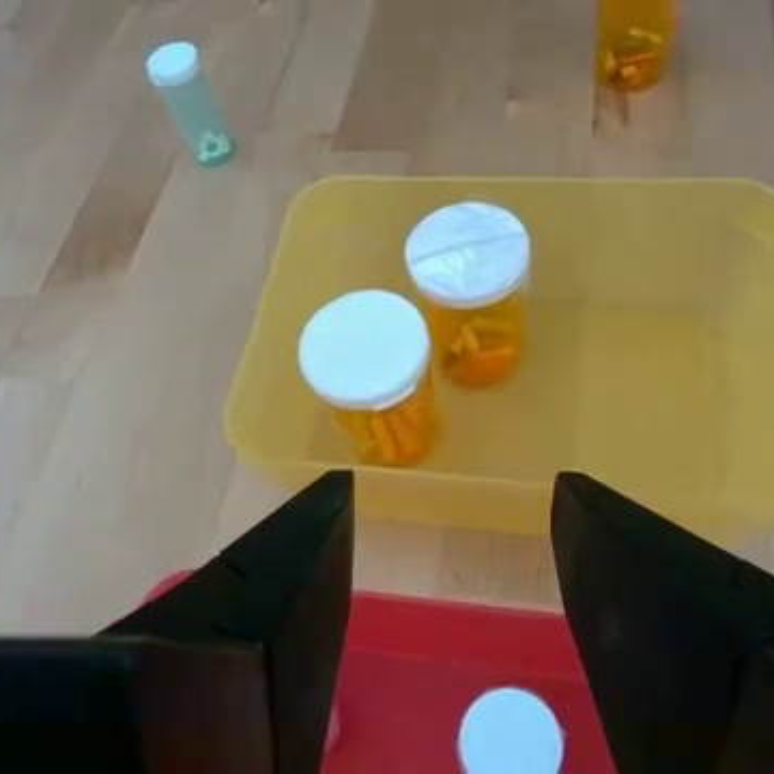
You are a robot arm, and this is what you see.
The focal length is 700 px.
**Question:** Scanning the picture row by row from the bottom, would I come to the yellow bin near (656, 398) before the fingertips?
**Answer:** No.

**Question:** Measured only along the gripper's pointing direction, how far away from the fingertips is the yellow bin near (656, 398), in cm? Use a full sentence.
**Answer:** The gripper's remaining advance to be level with the yellow bin near (656, 398) is 17 centimeters.

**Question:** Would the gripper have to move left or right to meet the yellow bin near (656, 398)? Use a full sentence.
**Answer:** Measured against the claw, the yellow bin near (656, 398) lies right.

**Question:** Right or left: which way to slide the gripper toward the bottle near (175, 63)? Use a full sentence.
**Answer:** To center on the bottle near (175, 63), the arm must translate left.

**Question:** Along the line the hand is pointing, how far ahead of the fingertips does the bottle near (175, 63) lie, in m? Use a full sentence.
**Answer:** The fingertips would draw level with the bottle near (175, 63) after a forward move of 0.29 meters.

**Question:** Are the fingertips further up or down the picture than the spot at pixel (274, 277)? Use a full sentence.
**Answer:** In the picture, the fingertips appear further down.

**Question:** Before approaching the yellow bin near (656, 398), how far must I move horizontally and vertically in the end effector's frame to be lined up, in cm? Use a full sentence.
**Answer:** To center the yellow bin near (656, 398) on the tool axis, the gripper moves 10 centimeters to the right and 4 centimeters down.

